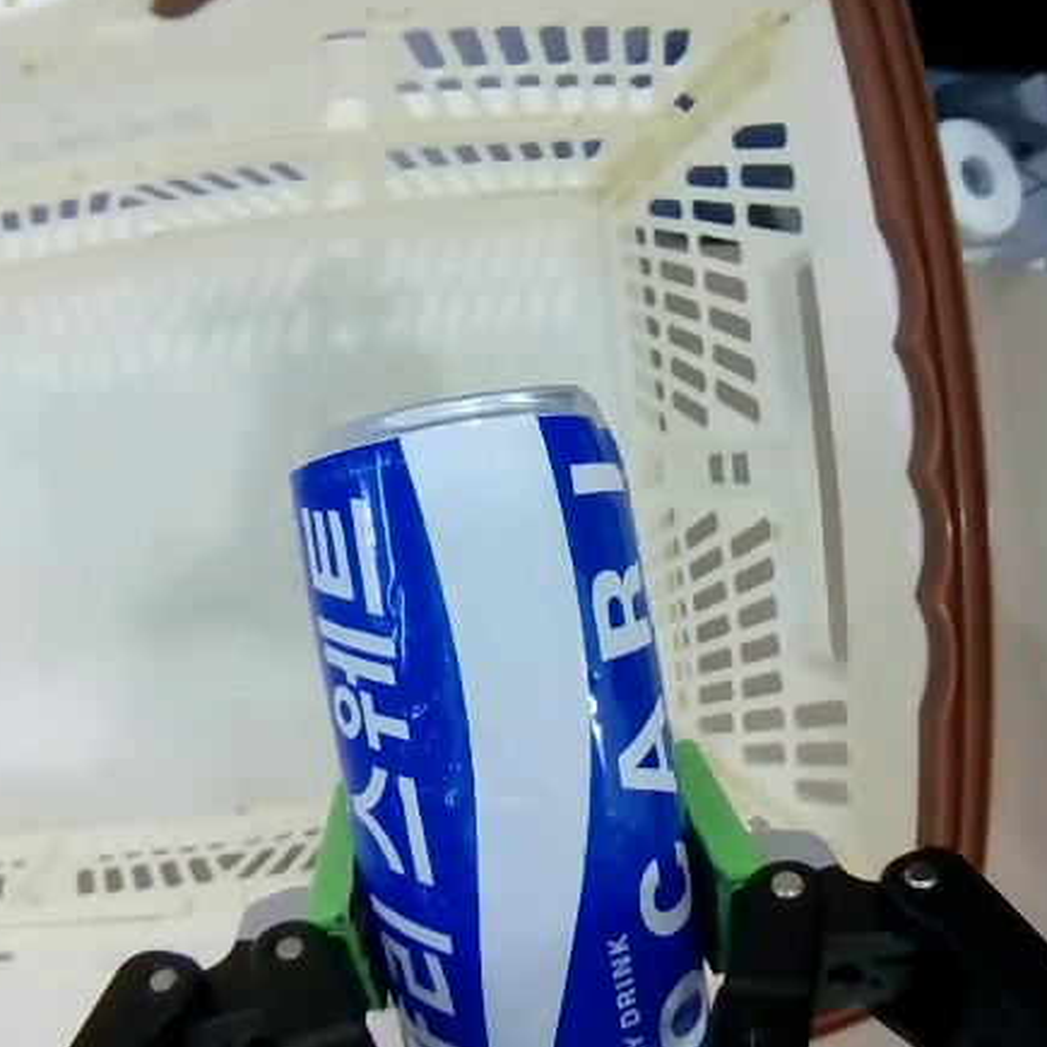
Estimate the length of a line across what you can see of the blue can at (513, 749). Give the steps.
Physical span ~ 4.4 cm
Endpoints: (344, 779), (666, 722)
Span in the image = sqrt((666 - 344)**2 + (779 - 722)**2) = 327 px
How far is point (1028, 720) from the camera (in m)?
0.42
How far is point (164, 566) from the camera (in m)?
0.33
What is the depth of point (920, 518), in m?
0.18
